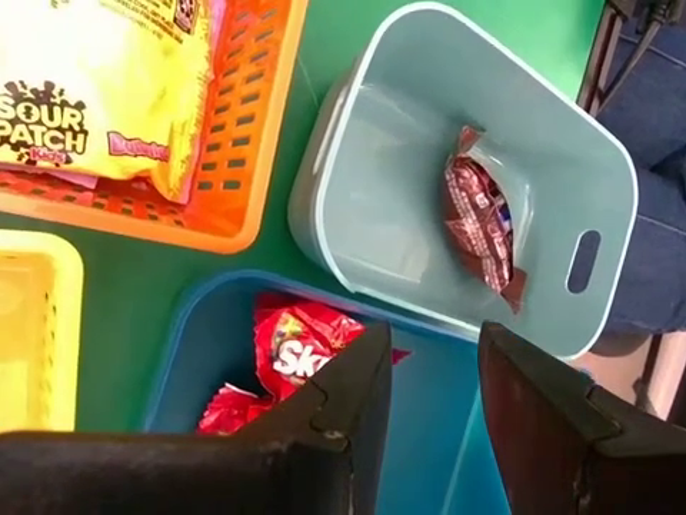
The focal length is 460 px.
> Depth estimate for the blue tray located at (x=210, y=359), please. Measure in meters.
0.188
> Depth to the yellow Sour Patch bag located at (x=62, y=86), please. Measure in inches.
5.5
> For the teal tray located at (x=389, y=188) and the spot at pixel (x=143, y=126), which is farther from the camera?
teal tray located at (x=389, y=188)
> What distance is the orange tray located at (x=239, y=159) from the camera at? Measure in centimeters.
15.0
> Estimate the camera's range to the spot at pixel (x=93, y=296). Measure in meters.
0.173
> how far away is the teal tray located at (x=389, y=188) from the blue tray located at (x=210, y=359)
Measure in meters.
0.108
